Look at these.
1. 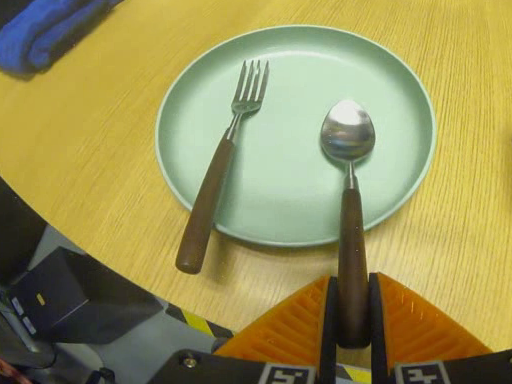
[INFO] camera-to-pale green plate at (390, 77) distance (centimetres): 24
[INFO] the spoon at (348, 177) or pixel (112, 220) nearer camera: spoon at (348, 177)
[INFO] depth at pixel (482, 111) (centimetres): 23
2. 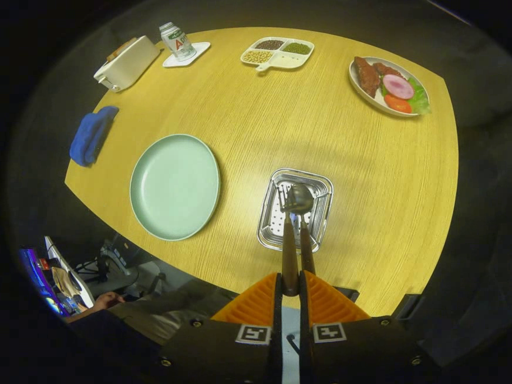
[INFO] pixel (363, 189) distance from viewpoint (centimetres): 30
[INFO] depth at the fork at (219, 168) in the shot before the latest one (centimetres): 21
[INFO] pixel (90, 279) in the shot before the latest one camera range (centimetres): 67
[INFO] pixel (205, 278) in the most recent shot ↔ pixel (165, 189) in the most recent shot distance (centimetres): 21
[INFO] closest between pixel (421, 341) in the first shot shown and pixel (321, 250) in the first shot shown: pixel (421, 341) in the first shot shown
